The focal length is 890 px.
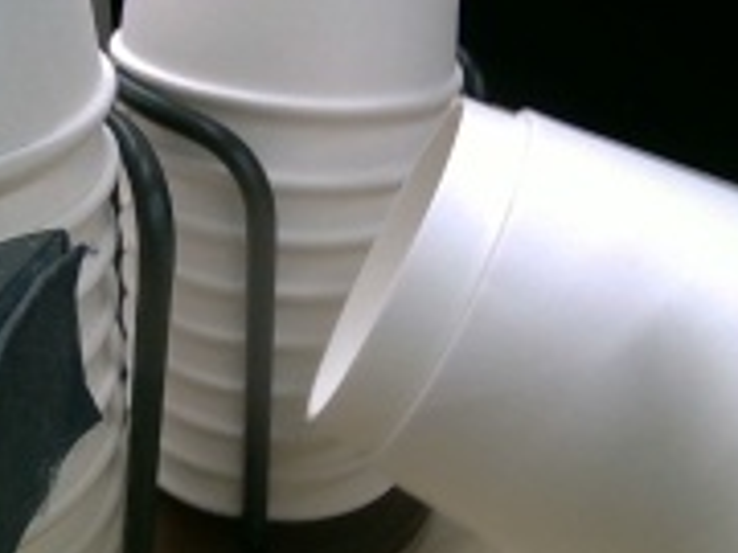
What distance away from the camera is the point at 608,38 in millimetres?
976

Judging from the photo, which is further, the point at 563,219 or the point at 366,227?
the point at 366,227

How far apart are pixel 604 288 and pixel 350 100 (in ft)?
0.279

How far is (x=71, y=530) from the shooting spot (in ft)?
0.577

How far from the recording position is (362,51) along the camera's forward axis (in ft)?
0.619

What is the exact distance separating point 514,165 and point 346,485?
5.36 inches

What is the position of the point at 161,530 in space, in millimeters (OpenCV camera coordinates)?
(-55, 68, 240)

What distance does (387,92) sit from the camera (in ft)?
0.639

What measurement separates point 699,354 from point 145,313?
0.328ft

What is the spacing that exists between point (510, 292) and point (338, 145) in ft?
0.269

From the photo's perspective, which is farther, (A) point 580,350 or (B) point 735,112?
(B) point 735,112

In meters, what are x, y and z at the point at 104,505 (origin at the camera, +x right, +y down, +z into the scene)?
(-0.055, 0.048, 0.187)

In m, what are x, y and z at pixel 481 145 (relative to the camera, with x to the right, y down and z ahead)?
(0.017, -0.020, 0.132)

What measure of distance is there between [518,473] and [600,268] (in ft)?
0.103

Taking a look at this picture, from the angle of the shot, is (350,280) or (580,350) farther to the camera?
(350,280)

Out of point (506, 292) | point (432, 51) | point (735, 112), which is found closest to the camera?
point (506, 292)

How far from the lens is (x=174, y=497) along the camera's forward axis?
24.3 centimetres

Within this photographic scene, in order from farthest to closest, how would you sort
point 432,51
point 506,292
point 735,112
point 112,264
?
point 735,112
point 432,51
point 112,264
point 506,292

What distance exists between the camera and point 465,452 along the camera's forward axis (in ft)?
0.426

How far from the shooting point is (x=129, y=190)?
16.9 centimetres

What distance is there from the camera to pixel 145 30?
196 millimetres

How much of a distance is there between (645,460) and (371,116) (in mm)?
99

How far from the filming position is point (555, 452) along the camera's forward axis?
127 mm
